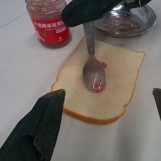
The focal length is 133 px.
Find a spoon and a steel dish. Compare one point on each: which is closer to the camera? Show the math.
Spoon: at (93, 71), depth ≈ 17.4 cm
Steel dish: at (149, 23), depth ≈ 25.8 cm
Compare the depths: 17.4 < 25.8
Closer: spoon
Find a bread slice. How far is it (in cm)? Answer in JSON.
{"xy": [118, 77], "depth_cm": 18.4}
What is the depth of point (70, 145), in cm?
13.9
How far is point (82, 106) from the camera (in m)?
0.16
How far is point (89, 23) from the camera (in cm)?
13.5
